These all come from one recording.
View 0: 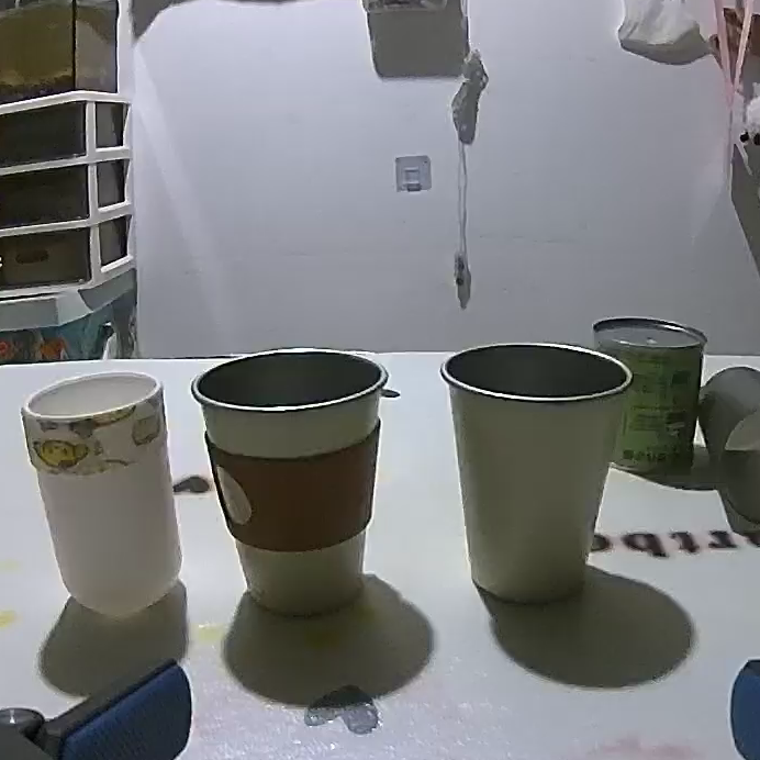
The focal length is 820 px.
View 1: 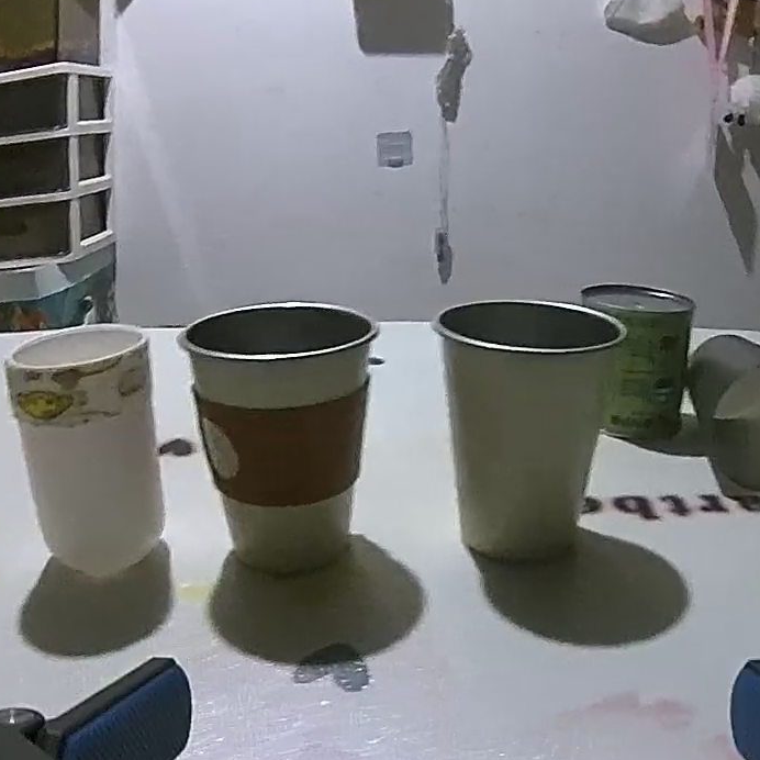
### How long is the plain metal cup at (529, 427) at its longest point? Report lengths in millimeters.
127

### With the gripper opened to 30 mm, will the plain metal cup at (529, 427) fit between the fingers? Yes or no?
no

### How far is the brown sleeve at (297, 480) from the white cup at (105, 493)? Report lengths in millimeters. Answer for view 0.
84

